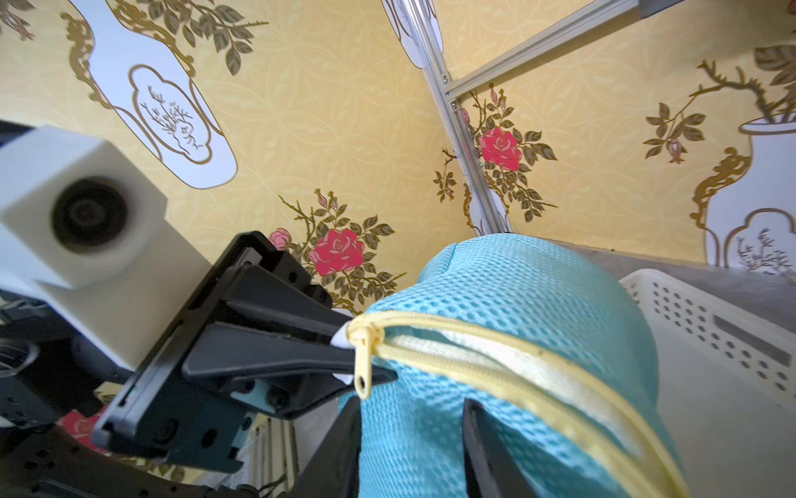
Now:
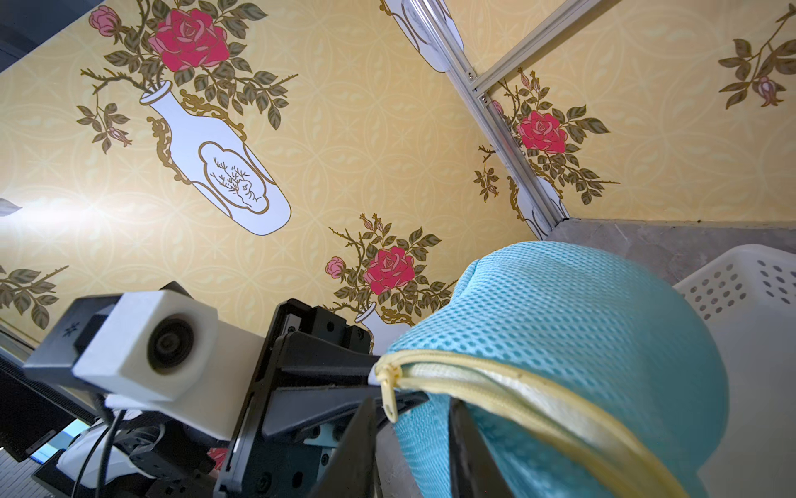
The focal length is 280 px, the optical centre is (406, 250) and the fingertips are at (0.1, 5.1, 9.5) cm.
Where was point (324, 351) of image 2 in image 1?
[286, 294]
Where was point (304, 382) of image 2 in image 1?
[252, 325]
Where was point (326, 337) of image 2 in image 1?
[289, 283]
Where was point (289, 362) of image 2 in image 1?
[239, 296]
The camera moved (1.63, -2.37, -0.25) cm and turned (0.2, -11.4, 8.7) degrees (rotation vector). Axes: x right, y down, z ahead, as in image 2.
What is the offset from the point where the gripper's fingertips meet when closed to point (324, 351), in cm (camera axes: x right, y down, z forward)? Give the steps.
Match in image 1: (286, 294)
Lens distortion: small, but non-square pixels can throw off triangulation
Depth by eye ~ 15.2 cm
Right of the camera ~ -4.5 cm
Down from the camera ~ 5.1 cm
Offset = (right, down, depth) - fingertips = (-4.5, 5.1, 15.2) - (0.1, 5.1, 9.5) = (-4.6, 0.0, 5.7) cm
Between the fingers? no
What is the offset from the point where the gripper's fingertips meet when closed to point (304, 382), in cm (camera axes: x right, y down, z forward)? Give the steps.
Match in image 1: (252, 325)
Lens distortion: small, but non-square pixels can throw off triangulation
Depth by eye ~ 15.7 cm
Right of the camera ~ -5.7 cm
Down from the camera ~ 6.9 cm
Offset = (right, down, depth) - fingertips = (-5.7, 6.9, 15.7) - (0.1, 5.1, 9.5) = (-5.8, 1.8, 6.2) cm
Between the fingers? no
